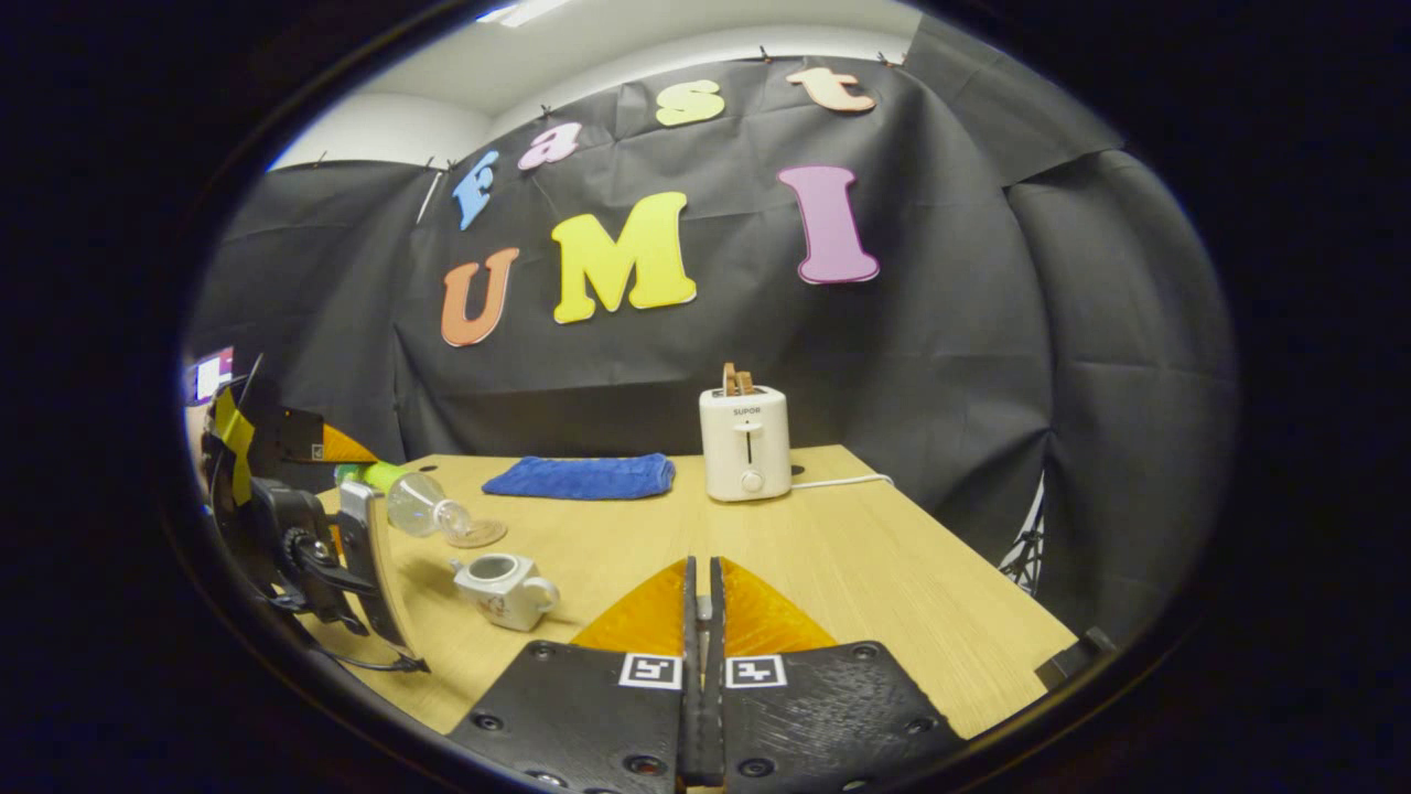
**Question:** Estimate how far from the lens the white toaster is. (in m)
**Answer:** 0.48 m.

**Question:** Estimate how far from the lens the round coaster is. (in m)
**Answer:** 0.39 m.

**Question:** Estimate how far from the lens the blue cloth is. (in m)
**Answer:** 0.59 m.

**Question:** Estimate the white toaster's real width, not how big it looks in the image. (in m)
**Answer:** 0.12 m.

